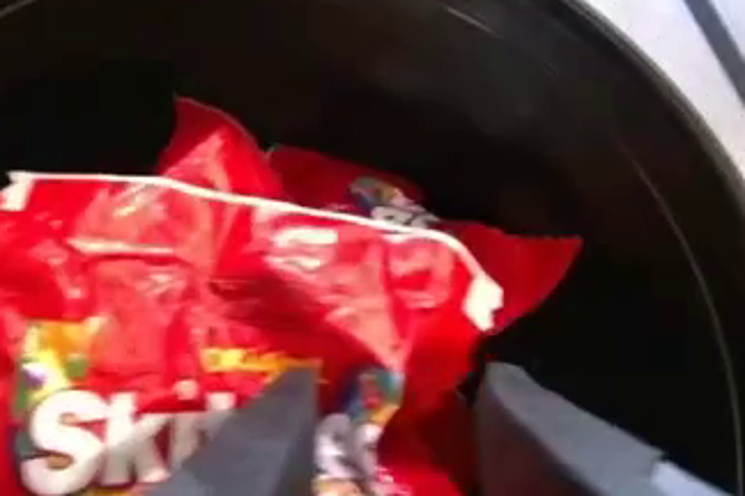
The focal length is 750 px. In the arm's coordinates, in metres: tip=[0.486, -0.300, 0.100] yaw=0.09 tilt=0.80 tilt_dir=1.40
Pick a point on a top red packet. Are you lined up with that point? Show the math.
Top red packet: pixel (375, 354)
Spot straight below the gripper: (402, 404)
Gap right in the image: about -0.003 m
Gap up in the image: about 0.006 m
Image right, in the arm's axes = (cos(yaw), sin(yaw)) = (cos(0.09), sin(0.09)) = (0.996, 0.090)
Image up, in the arm's axes = (-sin(yaw), cos(yaw)) = (-0.090, 0.996)
Move = gap right * image right + gap up * image up = -0.003 * (0.996, 0.090) + 0.006 * (-0.090, 0.996) = (-0.004, 0.006) m
New position = tip + move = (0.486, -0.300) + (-0.004, 0.006) = (0.482, -0.294) m
Length of the move = sqrt((-0.004)^2 + 0.006^2) = 0.007 m
Lined up (within 0.02 m)? 0.007 < 0.02, so yes
